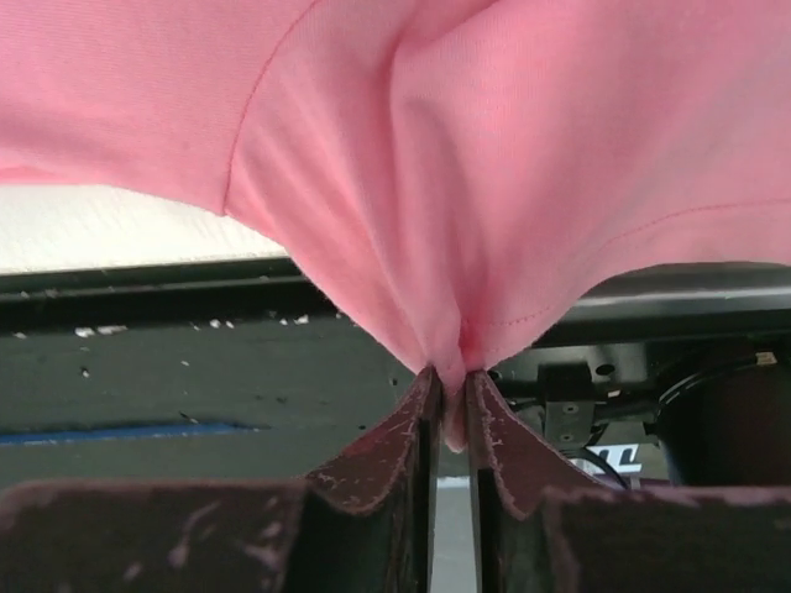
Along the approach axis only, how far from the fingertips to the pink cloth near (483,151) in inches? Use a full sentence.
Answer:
The pink cloth lies ahead of the gripper tips, along the gripper axis, by 1.2 in.
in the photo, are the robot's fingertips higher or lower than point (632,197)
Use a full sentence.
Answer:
The robot's fingertips are lower in the photo.
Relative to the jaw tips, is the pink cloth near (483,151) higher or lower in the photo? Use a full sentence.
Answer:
The pink cloth near (483,151) is higher in the photo.
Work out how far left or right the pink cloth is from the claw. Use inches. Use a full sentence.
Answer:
The left/right displacement of the pink cloth relative to the tool tip is 0.3 in to the right.
